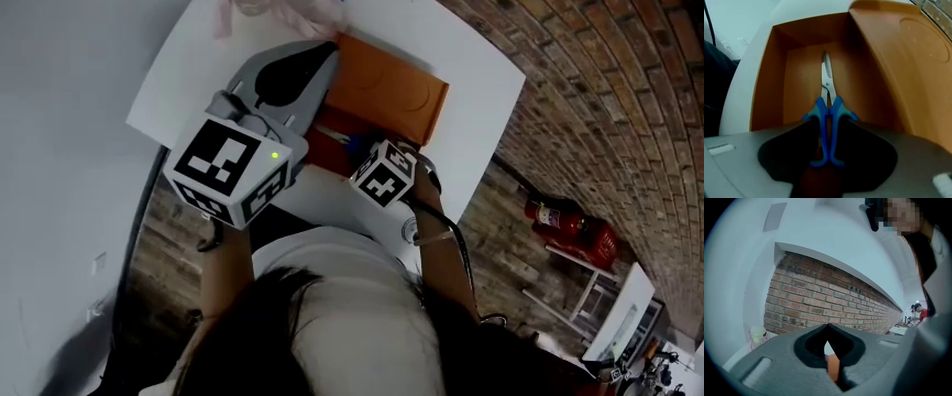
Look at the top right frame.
Given the white table @ (743, 82) and the open orange box @ (767, 76), return the one closer to the camera.
The open orange box

The scissors @ (828, 102) is how far from the camera? I need it in inches. A rough figure will do.
About 5 inches

Which one's further back, pixel (876, 50) or pixel (773, 34)?
Pixel (773, 34)

